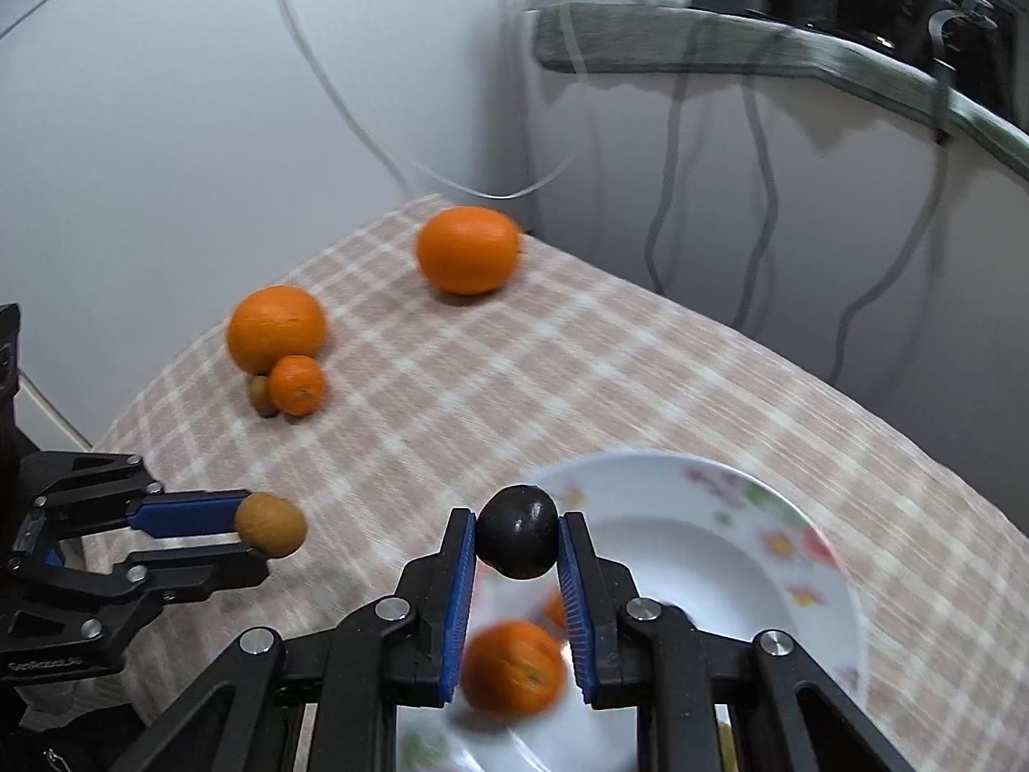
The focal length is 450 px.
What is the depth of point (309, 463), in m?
0.238
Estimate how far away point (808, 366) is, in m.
0.401
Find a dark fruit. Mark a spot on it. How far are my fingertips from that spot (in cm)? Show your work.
Where the fingertips would meet: at (515, 535), depth ≈ 12.9 cm
Dark fruit: at (517, 531), depth ≈ 11.1 cm
Ahead = object depth - fingertip depth = 11.1 - 12.9 = -1.8 cm
Right of the fingertips ≈ 0.0 cm
Down from the fingertips ≈ -0.6 cm
Total distance = √(ahead² + right² + down²) = √((-1.8)² + 0.0² + (-0.6)²) = 1.9 cm
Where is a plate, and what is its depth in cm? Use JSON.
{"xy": [848, 606], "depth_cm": 12.1}
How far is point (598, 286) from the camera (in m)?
0.299
